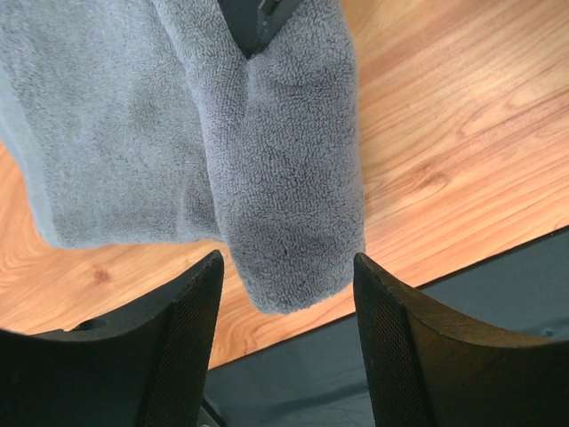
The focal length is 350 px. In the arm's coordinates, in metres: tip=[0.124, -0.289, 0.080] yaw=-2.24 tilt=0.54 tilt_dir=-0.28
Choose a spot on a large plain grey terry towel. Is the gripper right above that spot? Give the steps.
Large plain grey terry towel: at (145, 133)
Where the gripper would land: (295, 247)
Gap right in the image ≈ -0.097 m
Gap up in the image ≈ 0.044 m
Image right, in the arm's axes = (cos(yaw), sin(yaw)) = (cos(-2.24), sin(-2.24)) = (-0.620, -0.784)
Image up, in the arm's axes = (-sin(yaw), cos(yaw)) = (0.784, -0.620)
Move = gap right × image right + gap up × image up = -0.097 × (-0.620, -0.784) + 0.044 × (0.784, -0.620) = (0.095, 0.049) m
Target = tip + move = (0.124, -0.289) + (0.095, 0.049) = (0.219, -0.240) m
Length of the move = √(0.095² + 0.049²) = 0.107 m
Lined up (within 0.02 m)? 0.107 ≥ 0.02, so no
